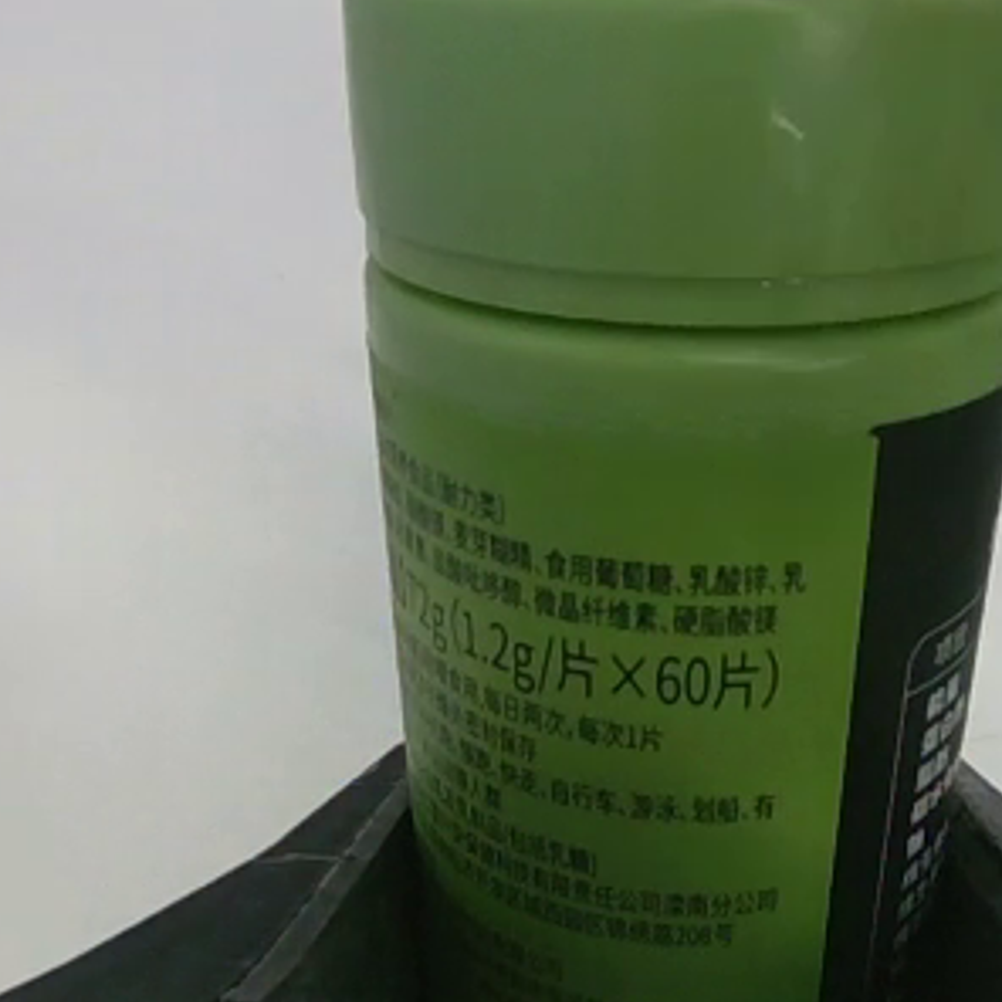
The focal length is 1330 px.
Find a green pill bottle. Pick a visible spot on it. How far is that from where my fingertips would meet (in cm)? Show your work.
Where the fingertips would meet: pixel (675, 788), depth ≈ 14.9 cm
Green pill bottle: pixel (705, 208), depth ≈ 7.4 cm
Forward = object depth - fingertip depth = 7.4 - 14.9 = -7.5 cm
Right of the fingertips ≈ 0.1 cm
Down from the fingertips ≈ -4.2 cm
Total distance = √(forward² + right² + down²) = √((-7.5)² + 0.1² + (-4.2)²) = 8.6 cm
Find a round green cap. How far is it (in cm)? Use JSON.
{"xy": [624, 140], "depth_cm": 7.3}
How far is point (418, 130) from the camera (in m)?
0.079
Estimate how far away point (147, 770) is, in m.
0.409
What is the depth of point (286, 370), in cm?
46.6
